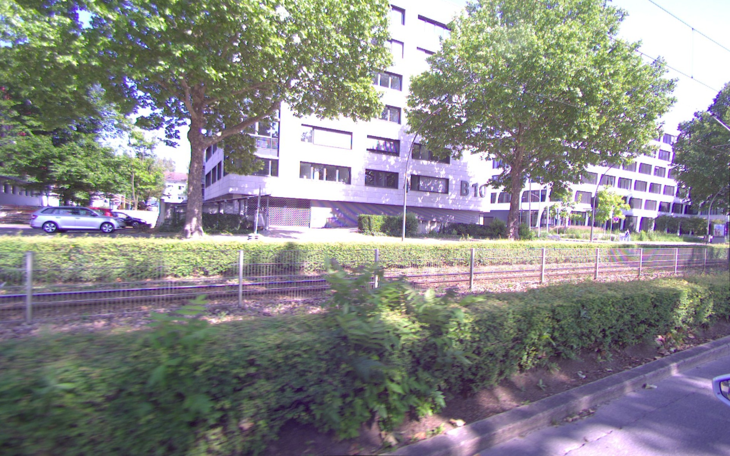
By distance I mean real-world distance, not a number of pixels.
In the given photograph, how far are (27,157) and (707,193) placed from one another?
8755 centimetres

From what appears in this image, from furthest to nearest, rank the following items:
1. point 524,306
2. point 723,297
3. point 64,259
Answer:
point 64,259
point 723,297
point 524,306

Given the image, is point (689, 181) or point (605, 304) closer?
point (605, 304)

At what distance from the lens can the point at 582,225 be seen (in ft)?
193

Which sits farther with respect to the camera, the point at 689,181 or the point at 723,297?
the point at 689,181

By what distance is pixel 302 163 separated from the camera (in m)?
36.3

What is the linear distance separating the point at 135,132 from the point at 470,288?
47.0 metres

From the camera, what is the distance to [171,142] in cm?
1951

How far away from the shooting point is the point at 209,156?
4389 centimetres

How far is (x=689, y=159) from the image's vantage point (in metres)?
55.3

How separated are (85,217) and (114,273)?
646 inches

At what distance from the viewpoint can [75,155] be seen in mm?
34126

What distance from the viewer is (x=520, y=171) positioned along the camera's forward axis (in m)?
34.0

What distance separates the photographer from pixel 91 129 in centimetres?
3745

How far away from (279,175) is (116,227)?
47.2ft

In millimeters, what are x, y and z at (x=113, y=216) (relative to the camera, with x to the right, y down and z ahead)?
(-14459, -763, 21280)

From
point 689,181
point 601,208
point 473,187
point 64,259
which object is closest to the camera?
point 64,259

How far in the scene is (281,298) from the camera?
22.4 feet

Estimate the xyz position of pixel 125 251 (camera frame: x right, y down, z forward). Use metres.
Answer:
(-5.04, 0.42, 7.78)

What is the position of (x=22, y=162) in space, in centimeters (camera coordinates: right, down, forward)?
(-2865, -548, 3106)

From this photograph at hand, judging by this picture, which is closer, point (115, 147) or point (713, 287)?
point (713, 287)

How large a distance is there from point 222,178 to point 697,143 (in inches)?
2658

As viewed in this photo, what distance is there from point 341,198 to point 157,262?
2867 cm
